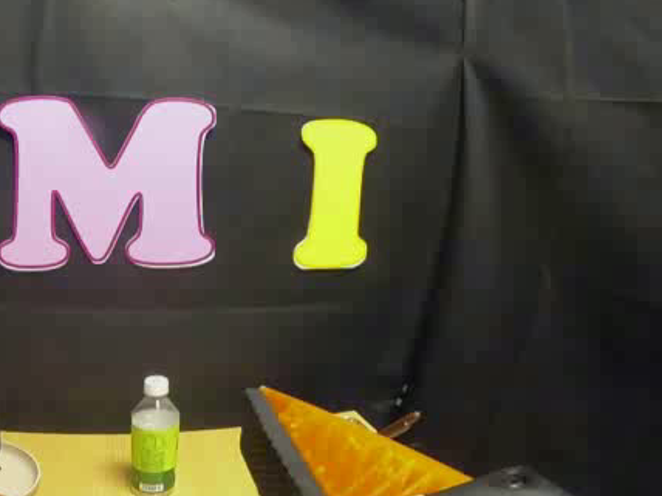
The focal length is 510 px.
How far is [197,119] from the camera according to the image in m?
0.79

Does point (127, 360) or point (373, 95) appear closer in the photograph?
point (127, 360)

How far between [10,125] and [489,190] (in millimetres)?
922

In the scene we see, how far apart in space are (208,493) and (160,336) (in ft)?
1.06

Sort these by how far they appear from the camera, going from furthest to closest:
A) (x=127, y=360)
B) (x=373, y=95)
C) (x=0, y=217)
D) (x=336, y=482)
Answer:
(x=373, y=95), (x=127, y=360), (x=0, y=217), (x=336, y=482)

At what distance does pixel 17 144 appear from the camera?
2.150ft

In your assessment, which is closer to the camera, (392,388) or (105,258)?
(105,258)

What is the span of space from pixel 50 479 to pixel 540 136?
3.555 feet

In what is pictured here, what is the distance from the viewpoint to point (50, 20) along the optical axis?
2.162 feet

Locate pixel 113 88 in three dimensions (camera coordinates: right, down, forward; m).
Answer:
(-0.337, -0.297, 0.722)

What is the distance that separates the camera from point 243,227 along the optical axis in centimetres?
85.1

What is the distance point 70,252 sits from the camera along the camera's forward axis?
2.362 ft

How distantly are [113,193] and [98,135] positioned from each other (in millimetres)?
113

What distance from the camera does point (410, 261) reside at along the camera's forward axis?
1.04 m

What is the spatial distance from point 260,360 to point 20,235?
1.604 feet

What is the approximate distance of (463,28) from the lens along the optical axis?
1.07 m

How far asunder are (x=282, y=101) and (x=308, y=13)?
0.22 metres

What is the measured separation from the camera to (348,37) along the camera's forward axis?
3.031 feet

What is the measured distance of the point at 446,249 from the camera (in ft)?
3.58

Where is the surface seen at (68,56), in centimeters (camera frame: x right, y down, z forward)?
(-40.4, -35.9, 68.1)

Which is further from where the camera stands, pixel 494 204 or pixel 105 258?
pixel 494 204

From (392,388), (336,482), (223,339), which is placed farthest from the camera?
(392,388)

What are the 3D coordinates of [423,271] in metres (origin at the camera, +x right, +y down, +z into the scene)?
(0.197, 0.057, 1.057)
